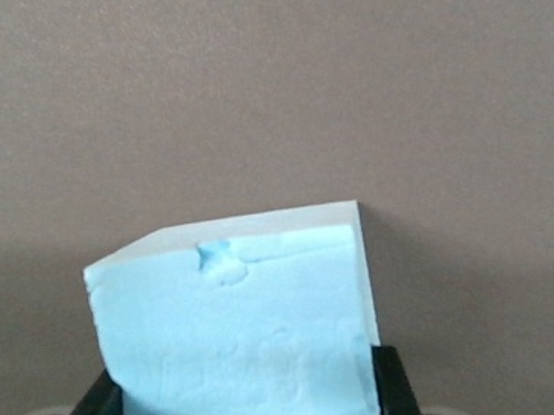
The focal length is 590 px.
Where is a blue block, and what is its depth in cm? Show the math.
Location: (236, 323)
Edge pixels: (121, 386), (369, 348)
Size in pixels = sqrt((369 - 121)^2 + (386 - 348)^2) = 251 px
Actual size ≈ 5.7 cm
Depth = focal length * actual size / size in pixels = 590 * 5.7 / 251 = 13.4 cm
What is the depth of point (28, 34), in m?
0.190
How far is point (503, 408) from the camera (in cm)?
17.7
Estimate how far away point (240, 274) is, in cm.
12.7
